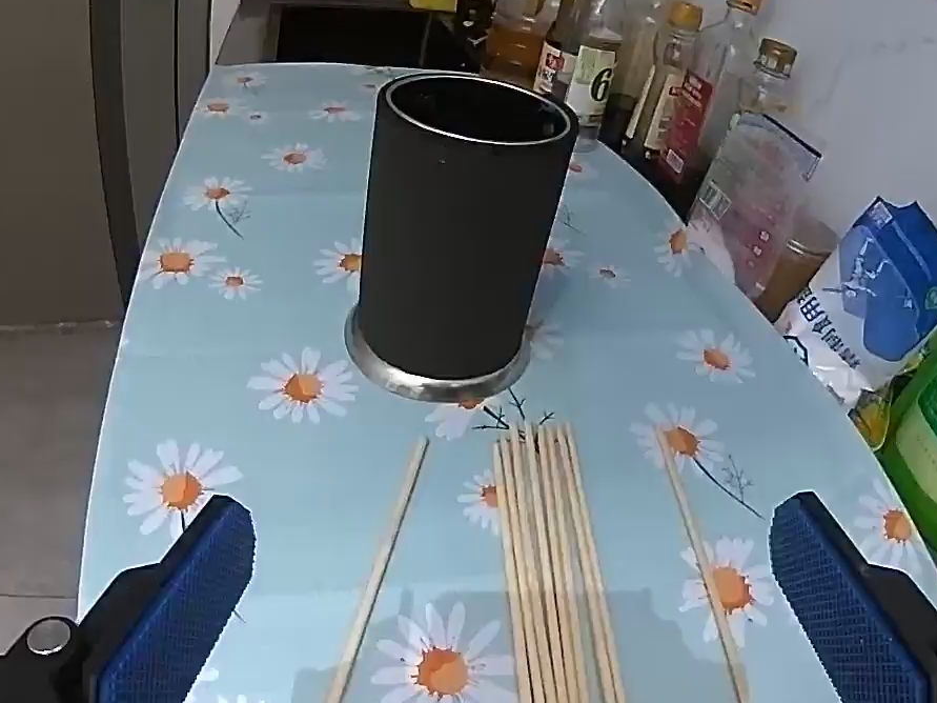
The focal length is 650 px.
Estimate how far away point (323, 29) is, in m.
1.12
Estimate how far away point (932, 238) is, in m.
0.37
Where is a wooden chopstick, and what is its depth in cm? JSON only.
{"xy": [498, 464], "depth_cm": 35.1}
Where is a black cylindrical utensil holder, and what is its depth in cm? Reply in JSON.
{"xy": [469, 156], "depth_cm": 29.4}
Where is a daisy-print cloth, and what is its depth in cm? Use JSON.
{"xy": [247, 398], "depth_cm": 35.0}
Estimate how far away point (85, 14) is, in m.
1.02
